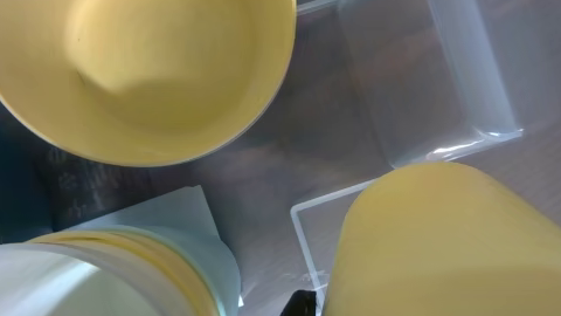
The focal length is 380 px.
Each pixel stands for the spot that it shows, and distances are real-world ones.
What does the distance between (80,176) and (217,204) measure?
0.246 ft

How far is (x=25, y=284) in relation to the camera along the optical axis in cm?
12.5

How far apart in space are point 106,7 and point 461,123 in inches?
7.80

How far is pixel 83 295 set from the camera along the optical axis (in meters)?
0.15

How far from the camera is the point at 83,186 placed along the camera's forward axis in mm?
212

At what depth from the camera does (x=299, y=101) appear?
0.699 ft

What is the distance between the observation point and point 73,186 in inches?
8.37

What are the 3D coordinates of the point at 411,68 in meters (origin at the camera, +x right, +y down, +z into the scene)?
(0.075, -0.051, 0.213)

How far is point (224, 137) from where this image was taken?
0.15 meters

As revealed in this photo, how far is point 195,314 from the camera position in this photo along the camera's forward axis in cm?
10.1

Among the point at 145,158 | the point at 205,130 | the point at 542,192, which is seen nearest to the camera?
the point at 145,158

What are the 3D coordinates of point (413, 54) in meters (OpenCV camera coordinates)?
(0.076, -0.059, 0.214)

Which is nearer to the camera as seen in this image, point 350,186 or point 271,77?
point 271,77

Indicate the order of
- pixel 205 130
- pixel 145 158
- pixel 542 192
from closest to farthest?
pixel 145 158 < pixel 205 130 < pixel 542 192

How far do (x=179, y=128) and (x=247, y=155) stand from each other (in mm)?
39

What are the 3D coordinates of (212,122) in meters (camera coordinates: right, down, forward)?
(-0.033, -0.017, 0.191)

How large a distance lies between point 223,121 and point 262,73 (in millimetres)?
29

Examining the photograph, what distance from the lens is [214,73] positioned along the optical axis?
0.20 m

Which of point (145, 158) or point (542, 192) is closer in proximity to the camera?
point (145, 158)

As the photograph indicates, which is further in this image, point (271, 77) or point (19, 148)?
point (19, 148)

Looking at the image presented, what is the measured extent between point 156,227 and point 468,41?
204 millimetres

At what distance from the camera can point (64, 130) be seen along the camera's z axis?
6.16 inches

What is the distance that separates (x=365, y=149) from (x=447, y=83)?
61 mm
